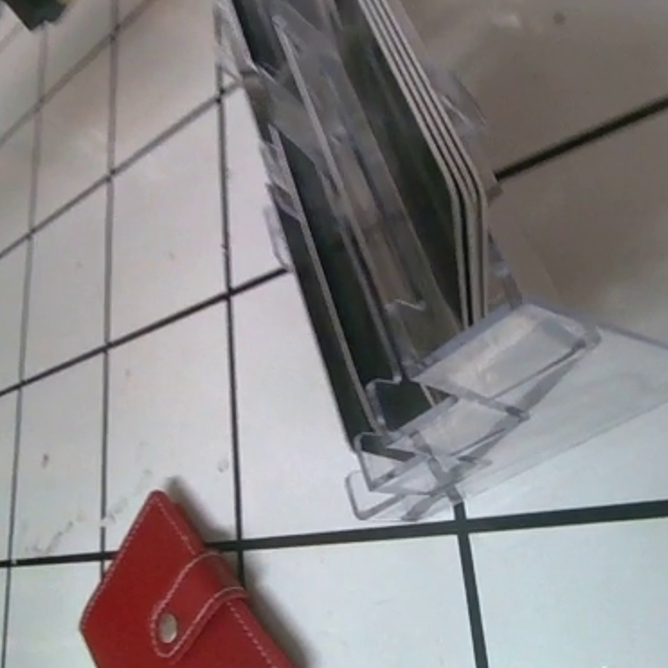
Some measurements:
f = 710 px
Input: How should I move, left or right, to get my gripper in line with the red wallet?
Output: left
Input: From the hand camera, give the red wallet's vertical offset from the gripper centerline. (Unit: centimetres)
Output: 16 centimeters down
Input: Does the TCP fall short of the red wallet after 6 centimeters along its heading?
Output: yes
